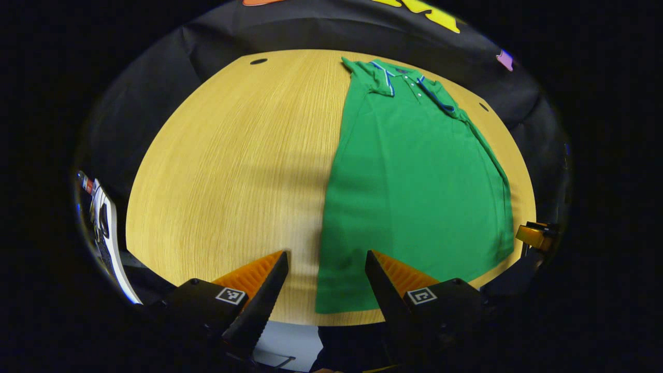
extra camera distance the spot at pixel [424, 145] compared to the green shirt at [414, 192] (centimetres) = 3.0
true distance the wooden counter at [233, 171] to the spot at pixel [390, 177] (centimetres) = 18.5
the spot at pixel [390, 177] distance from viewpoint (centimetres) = 18.4
